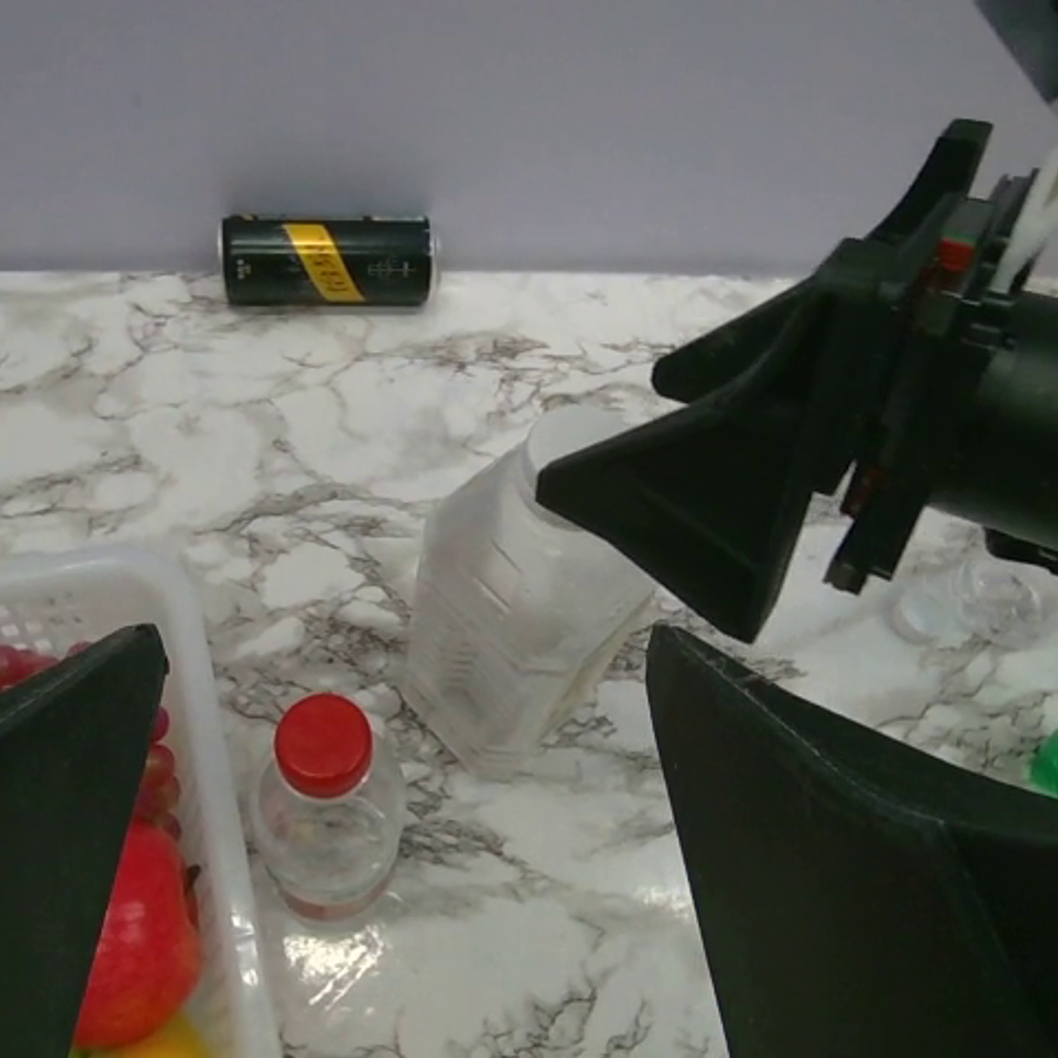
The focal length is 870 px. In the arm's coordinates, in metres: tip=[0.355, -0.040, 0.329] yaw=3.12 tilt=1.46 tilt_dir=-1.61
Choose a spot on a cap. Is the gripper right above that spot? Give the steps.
Cap: at (322, 732)
Spot straight below the gripper: (358, 936)
Gap right in the picture: about -0.017 m
Gap up in the picture: about 0.034 m
Picture right, in the arm's axes = (cos(yaw), sin(yaw)) = (cos(3.12), sin(3.12)) = (-1.000, 0.022)
Picture up, in the arm's axes = (-sin(yaw), cos(yaw)) = (-0.022, -1.000)
Move = gap right * picture right + gap up * picture up = -0.017 * (-1.000, 0.022) + 0.034 * (-0.022, -1.000) = (0.016, -0.034) m
Goal = tip + move = (0.355, -0.040) + (0.016, -0.034) = (0.371, -0.074) m
Length of the move = sqrt(0.016^2 + (-0.034)^2) = 0.038 m
Lined up (within 0.02 m)? 0.038 >= 0.02, so no
